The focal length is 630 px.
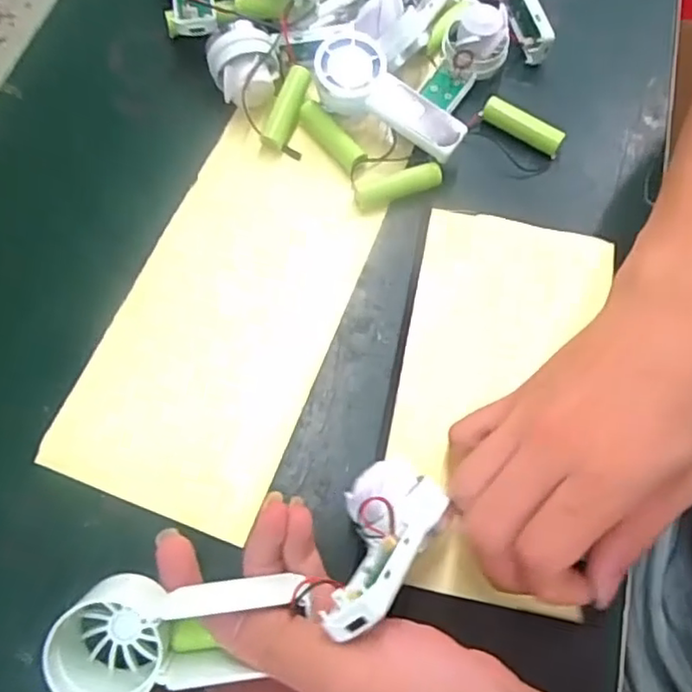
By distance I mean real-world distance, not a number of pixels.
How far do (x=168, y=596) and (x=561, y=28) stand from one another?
1.346 feet

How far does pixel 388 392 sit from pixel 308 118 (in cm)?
17.1

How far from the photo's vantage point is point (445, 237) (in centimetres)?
36.9

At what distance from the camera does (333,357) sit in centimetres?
32.4

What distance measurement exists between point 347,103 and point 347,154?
0.027 m

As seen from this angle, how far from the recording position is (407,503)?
0.850 ft

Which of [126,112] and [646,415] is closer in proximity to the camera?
[646,415]

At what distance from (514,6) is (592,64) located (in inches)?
2.48

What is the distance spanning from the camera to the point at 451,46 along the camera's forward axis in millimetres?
379

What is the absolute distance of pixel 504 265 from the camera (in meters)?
0.371

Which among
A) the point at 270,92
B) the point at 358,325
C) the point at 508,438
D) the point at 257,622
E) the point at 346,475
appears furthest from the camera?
the point at 270,92

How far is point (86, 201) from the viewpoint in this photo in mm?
355

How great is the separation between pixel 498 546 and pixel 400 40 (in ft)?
0.912

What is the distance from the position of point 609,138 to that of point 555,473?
24.0cm

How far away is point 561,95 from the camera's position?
39.6cm

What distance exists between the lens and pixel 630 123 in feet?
1.274

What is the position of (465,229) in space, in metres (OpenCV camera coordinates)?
(0.070, -0.068, 0.365)

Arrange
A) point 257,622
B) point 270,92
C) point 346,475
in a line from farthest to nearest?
point 270,92
point 346,475
point 257,622

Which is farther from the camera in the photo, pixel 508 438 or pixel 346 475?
pixel 346 475

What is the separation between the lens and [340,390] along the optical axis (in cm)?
31.8

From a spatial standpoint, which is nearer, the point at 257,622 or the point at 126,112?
the point at 257,622

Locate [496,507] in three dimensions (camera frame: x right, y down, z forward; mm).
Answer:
(60, 64, 250)

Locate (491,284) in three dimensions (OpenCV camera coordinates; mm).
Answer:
(88, -37, 378)
